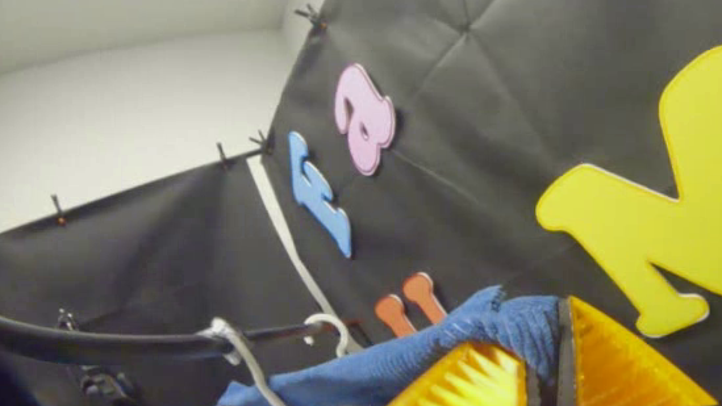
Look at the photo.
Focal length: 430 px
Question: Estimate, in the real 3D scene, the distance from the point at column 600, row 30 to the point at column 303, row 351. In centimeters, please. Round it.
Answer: Approximately 105 centimeters.

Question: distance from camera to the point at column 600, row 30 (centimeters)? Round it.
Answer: Approximately 39 centimeters.

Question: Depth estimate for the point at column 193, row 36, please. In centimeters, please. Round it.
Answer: Approximately 223 centimeters.

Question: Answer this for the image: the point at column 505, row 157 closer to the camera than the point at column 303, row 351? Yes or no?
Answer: Yes.

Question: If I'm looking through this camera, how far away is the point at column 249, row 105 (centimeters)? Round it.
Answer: Approximately 213 centimeters.

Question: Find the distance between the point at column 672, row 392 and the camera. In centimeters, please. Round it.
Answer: Approximately 7 centimeters.

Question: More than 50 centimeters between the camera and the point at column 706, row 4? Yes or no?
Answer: No.

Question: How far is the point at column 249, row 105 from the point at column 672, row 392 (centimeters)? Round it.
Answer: Approximately 224 centimeters.

